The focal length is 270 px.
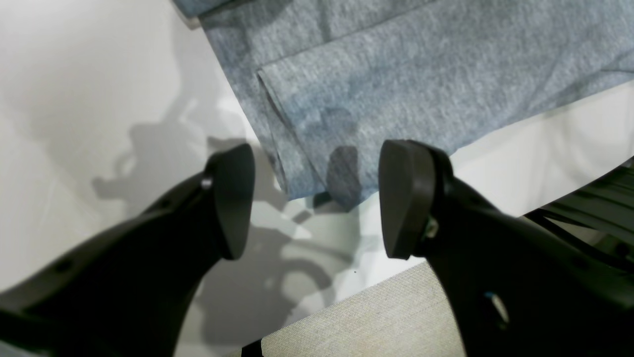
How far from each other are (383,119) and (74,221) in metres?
0.21

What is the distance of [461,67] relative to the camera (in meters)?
0.17

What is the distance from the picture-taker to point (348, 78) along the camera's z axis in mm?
156

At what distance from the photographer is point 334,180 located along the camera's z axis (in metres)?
0.18

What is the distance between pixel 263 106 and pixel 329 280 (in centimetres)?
13.8

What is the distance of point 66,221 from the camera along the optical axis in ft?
0.57

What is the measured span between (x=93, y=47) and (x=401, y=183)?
183 mm

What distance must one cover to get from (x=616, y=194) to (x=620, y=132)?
50 mm

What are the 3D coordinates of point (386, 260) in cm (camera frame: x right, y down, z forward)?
(5.0, 6.2, 21.1)

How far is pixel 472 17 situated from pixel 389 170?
0.441 feet

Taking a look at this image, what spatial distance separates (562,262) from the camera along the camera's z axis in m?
0.05

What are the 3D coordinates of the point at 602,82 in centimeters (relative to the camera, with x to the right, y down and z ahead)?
(20.6, -7.3, 19.3)

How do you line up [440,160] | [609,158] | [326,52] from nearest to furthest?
[440,160], [326,52], [609,158]

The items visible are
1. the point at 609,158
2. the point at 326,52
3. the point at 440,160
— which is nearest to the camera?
the point at 440,160

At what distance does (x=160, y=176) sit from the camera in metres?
0.17

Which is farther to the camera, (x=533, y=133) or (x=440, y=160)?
(x=533, y=133)

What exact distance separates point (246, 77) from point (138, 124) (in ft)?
0.23

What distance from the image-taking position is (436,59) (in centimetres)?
16.8

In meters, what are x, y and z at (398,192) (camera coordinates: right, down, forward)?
(0.025, 0.004, 0.090)

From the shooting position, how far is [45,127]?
0.516 ft

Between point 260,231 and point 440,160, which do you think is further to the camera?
point 260,231

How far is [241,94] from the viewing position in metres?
0.17

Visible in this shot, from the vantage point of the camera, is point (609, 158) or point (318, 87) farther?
point (609, 158)
